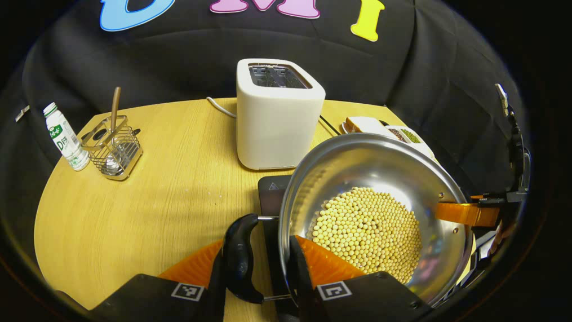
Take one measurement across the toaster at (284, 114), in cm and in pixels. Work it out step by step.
Real size ≈ 11.9 cm
Opposite edges: (236, 114), (320, 114)
Size in the image = 320 − 236 = 84 px
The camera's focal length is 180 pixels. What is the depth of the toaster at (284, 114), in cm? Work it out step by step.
Distance from the camera = focal length × real size / size in the image = 180 × 11.9 / 84 = 25.5 cm
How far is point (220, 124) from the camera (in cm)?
43.2
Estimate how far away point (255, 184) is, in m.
0.317
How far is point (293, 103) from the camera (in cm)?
22.2
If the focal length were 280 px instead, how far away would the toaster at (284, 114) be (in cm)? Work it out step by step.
Distance from the camera = focal length × real size / size in the image = 280 × 11.9 / 84 = 39.7 cm
